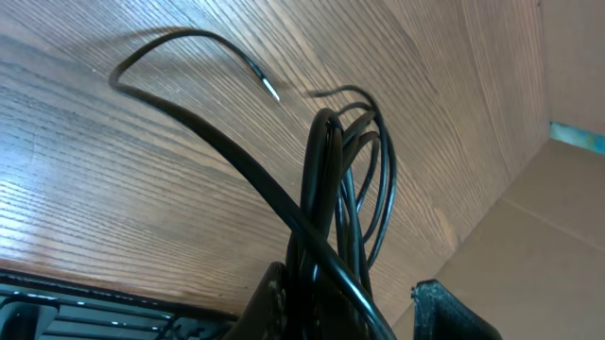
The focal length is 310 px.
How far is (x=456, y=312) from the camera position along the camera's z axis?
0.22 m

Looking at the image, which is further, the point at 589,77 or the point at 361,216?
the point at 589,77

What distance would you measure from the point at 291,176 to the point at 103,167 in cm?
21.8

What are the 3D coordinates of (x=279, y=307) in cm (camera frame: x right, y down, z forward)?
(-0.6, 3.2, 7.2)

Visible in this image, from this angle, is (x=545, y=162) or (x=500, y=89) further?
(x=545, y=162)

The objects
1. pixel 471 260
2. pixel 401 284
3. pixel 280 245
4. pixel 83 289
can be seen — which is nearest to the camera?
pixel 83 289

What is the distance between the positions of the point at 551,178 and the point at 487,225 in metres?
0.20

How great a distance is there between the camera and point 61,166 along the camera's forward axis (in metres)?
0.28

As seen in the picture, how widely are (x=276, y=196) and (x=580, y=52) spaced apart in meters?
0.75

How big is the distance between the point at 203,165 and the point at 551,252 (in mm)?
817

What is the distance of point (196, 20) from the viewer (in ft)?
0.92

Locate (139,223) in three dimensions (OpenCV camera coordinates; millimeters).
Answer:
(-182, 59, 340)

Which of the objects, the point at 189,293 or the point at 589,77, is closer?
the point at 189,293

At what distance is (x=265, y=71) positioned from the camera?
1.101 ft

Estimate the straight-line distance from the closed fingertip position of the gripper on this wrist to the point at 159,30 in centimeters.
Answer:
26.7

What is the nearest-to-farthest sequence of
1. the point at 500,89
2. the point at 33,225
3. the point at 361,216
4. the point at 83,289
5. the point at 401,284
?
the point at 33,225
the point at 83,289
the point at 361,216
the point at 500,89
the point at 401,284

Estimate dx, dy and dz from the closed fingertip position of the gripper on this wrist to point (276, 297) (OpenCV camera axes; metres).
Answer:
(-0.005, -0.004, -0.024)

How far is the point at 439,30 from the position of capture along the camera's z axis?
1.451 ft

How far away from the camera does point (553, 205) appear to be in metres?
0.76

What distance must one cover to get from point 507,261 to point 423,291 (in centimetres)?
69.7

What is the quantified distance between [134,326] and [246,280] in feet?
0.51

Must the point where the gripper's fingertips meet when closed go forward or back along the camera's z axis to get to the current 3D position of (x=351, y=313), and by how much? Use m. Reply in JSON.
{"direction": "back", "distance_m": 0.031}

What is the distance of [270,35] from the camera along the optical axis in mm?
322

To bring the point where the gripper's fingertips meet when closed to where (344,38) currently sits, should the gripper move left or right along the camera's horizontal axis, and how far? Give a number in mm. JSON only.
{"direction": "right", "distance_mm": 50}

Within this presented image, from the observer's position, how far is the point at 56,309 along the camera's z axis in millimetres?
314

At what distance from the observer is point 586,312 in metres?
0.64

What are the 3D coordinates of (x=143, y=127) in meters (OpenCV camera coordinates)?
(-0.157, -0.041, 0.299)
